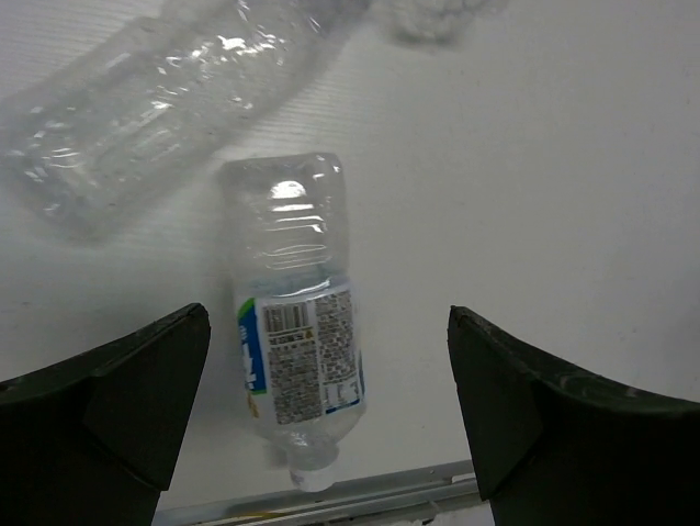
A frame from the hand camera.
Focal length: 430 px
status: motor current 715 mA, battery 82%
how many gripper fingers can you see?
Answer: there are two gripper fingers in view.
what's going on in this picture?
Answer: a clear plastic bottle with a printed label lies on a pale surface between two dark gripper fingers, with more clear plastic behind it and a metal rail along the bottom.
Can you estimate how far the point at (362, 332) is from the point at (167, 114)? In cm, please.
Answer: Around 18.0 centimetres.
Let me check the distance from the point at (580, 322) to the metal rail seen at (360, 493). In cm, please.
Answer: Around 23.5 centimetres.
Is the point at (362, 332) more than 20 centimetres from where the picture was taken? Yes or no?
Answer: Yes.
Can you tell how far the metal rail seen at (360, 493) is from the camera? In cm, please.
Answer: Around 32.3 centimetres.
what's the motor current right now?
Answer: the motor current is 715 mA.
